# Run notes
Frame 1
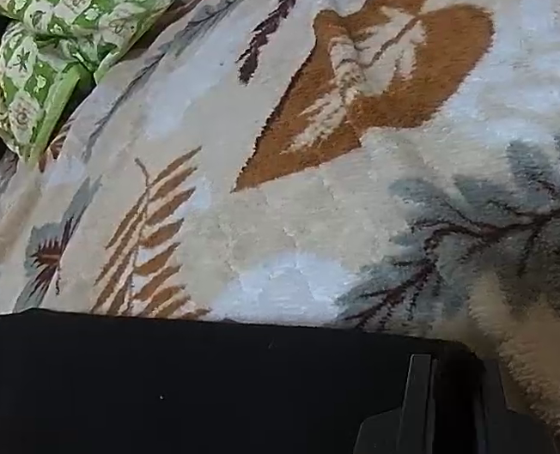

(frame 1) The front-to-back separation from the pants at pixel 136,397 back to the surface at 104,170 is 170 mm.
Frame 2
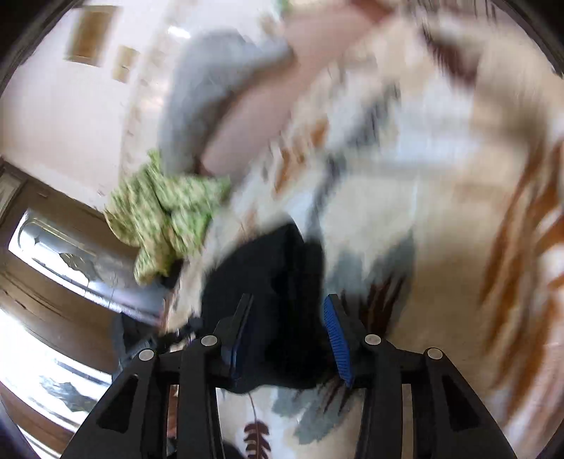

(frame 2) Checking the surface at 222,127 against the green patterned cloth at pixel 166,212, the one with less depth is the surface at 222,127.
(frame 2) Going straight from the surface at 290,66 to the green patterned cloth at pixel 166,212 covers 594 mm.
